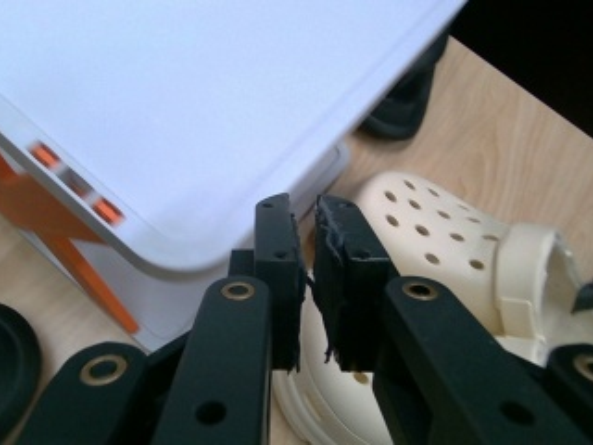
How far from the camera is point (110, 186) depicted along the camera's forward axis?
0.401 ft

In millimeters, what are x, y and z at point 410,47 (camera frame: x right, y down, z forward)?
(54, -84, 198)

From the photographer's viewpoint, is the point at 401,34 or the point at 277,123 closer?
the point at 277,123

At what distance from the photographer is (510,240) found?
10.51 inches

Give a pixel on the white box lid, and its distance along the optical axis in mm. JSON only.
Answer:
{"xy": [176, 112], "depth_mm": 142}

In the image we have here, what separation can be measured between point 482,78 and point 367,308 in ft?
1.665

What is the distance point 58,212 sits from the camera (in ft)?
0.485

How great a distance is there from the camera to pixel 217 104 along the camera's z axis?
0.149 meters

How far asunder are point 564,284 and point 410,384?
0.268 metres

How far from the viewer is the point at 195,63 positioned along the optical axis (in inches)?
6.07

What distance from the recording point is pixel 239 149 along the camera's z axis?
0.471ft

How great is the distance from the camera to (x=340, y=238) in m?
0.086

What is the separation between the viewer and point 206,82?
0.499 feet

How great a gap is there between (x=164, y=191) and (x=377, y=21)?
0.141m

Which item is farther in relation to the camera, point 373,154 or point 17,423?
point 373,154

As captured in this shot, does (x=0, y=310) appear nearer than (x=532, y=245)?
Yes

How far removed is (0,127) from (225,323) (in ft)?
0.351

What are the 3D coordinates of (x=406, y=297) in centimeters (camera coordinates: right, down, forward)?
(1.9, 1.3, 7.2)
